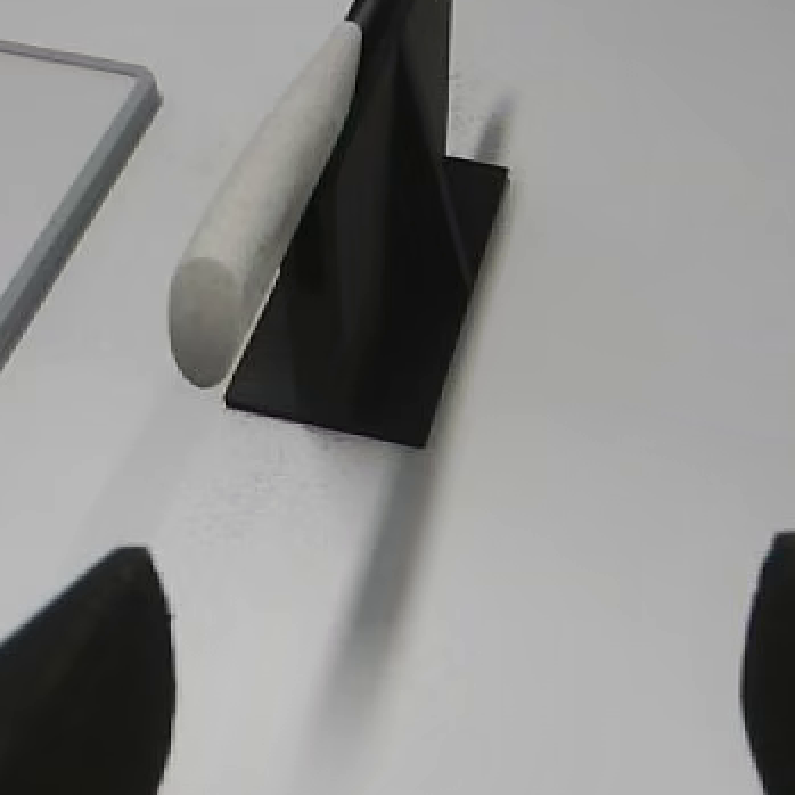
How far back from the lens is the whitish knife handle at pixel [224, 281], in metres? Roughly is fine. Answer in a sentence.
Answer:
The whitish knife handle at pixel [224, 281] appears at a camera distance of 0.27 metres.
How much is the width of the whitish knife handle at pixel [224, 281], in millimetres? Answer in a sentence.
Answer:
The width of the whitish knife handle at pixel [224, 281] is 20 millimetres.
